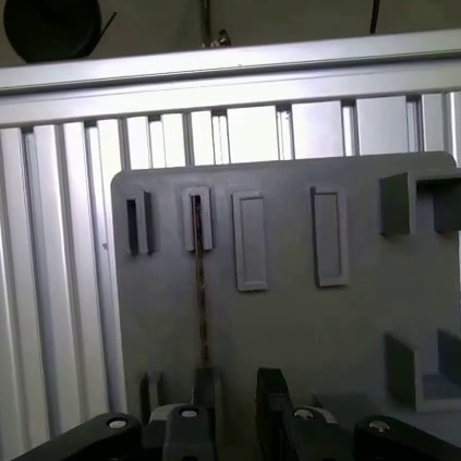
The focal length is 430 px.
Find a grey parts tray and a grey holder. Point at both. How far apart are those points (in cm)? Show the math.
Grey parts tray: pixel (307, 284), depth ~ 25.8 cm
Grey holder: pixel (451, 388), depth ~ 23.6 cm
Difference in the image plane ~ 9.4 cm
Depth difference = 25.8 - 23.6 = 2.2 cm
Distance = sqrt(difference in the image plane**2 + depth difference**2) = sqrt(9.4**2 + 2.2**2) = 9.7 cm
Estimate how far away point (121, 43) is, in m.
1.050
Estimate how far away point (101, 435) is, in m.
0.103
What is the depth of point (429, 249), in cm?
25.6
